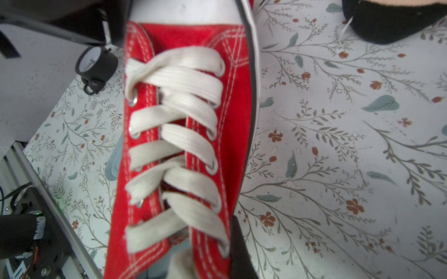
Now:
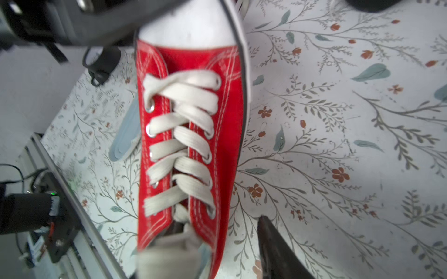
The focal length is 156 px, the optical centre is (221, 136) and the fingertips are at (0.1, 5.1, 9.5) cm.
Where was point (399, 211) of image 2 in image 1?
[415, 247]
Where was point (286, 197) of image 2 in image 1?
[300, 227]
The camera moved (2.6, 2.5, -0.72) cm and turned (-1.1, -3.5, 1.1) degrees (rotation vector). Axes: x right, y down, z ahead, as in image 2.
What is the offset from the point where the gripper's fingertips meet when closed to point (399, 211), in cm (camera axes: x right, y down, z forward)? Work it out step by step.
Match in image 1: (415, 247)
Lens distortion: small
Without the rotation = (415, 247) rotated by (1.1, 3.5, -1.1) degrees = (441, 248)
Disparity in x = 441 - 399 = 42 px
Pixels from centre = 441 - 221 = 220 px
Depth = (focal length * move right - pixels from centre * move ahead) / disparity = (156 * 2.6 - 220 * (-0.72)) / 42 = (405.6 - (-158.4)) / 42 = 564 / 42 = 13.4 cm
Right of the camera ≈ 15.3 cm
Down from the camera ≈ 6.0 cm
From the fingertips = (right, down, depth) - fingertips = (15.3, 6.0, 13.4) - (0.1, 5.1, 9.5) = (15.2, 0.9, 3.9) cm
Between the fingers? no
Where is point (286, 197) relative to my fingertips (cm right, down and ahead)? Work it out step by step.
Match in image 1: (300, 227)
Lens distortion: small
Without the rotation = (300, 227) rotated by (1.1, 3.5, -1.1) degrees = (313, 224)
Disparity in x = 313 - 286 = 27 px
Pixels from centre = 313 - 221 = 92 px
Depth = (focal length * move right - pixels from centre * move ahead) / disparity = (156 * 2.6 - 92 * (-0.72)) / 27 = (405.6 - (-66.24)) / 27 = 471.84 / 27 = 17.5 cm
Right of the camera ≈ 7.3 cm
Down from the camera ≈ 6.3 cm
From the fingertips = (right, down, depth) - fingertips = (7.3, 6.3, 17.5) - (0.1, 5.1, 9.5) = (7.2, 1.2, 8.0) cm
Between the fingers? no
